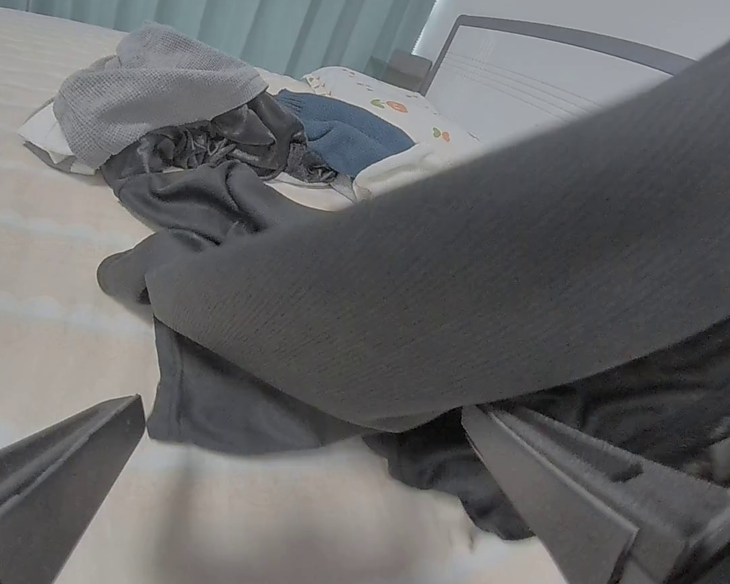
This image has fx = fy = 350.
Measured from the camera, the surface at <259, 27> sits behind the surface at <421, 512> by 91.4 cm.
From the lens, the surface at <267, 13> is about 106.5 cm away.
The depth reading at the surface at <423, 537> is 16.7 cm.
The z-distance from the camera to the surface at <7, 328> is 12.6 cm.
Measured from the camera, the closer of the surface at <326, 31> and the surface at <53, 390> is the surface at <53, 390>.
